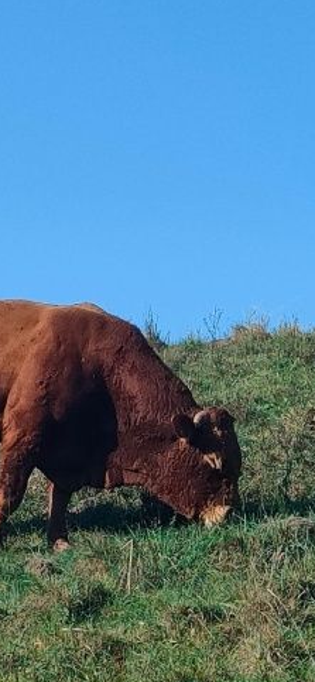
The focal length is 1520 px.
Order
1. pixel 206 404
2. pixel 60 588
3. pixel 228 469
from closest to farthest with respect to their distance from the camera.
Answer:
pixel 60 588 < pixel 228 469 < pixel 206 404

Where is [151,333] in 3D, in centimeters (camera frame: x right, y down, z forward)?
(-8, -10, 2141)

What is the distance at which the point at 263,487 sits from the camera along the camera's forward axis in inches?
540

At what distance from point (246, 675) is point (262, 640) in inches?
16.9

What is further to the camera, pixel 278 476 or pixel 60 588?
pixel 278 476

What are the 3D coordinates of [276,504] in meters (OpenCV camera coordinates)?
(1.03, 1.42, 13.18)

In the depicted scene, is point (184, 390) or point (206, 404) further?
point (206, 404)

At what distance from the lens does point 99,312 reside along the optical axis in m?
14.0

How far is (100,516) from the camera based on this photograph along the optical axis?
1380 centimetres

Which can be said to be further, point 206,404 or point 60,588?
point 206,404

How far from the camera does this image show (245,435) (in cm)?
1552

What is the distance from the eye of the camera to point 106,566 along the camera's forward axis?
1111 centimetres

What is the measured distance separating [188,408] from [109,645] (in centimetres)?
490

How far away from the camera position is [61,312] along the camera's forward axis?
13843 millimetres

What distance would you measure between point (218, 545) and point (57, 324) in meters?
3.14

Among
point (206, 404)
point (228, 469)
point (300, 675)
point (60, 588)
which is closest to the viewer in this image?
point (300, 675)

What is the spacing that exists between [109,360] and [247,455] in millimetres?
1901

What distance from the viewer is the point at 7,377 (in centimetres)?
1355

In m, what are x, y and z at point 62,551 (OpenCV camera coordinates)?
(-0.76, 1.69, 12.19)

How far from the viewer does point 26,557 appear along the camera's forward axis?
1195 cm

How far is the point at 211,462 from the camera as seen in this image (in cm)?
1317

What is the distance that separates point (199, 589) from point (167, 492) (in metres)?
2.97

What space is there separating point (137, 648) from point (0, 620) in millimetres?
1365
